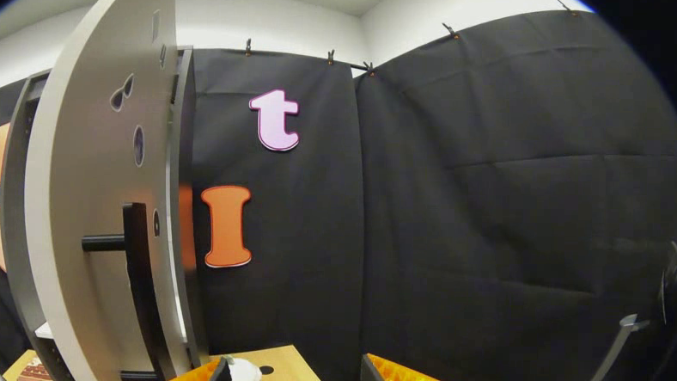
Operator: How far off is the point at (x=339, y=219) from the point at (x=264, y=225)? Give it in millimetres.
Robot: 327 millimeters
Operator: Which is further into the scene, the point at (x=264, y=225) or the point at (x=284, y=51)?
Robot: The point at (x=284, y=51)
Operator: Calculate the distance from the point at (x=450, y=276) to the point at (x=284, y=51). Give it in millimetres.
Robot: 1328 millimeters
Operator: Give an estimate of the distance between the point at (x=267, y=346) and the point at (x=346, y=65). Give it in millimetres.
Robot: 1592 millimeters
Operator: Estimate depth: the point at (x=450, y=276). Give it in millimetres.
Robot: 823 millimeters
